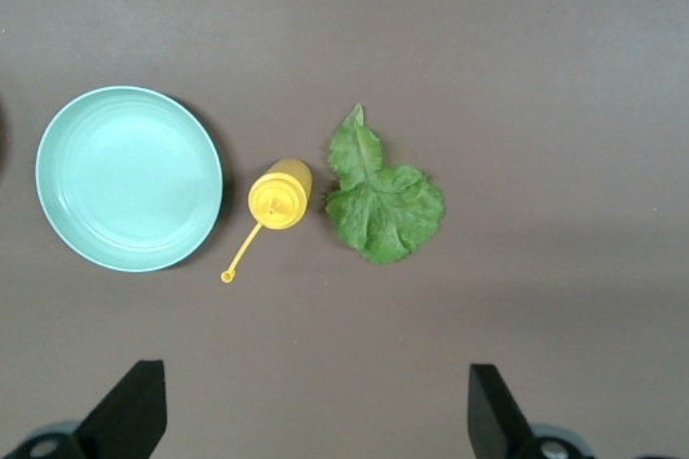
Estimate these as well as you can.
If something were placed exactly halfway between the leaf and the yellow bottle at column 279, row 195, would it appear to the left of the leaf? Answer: Yes
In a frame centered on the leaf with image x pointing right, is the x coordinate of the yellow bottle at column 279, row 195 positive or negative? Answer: Negative
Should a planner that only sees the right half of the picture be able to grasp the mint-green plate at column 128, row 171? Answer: No
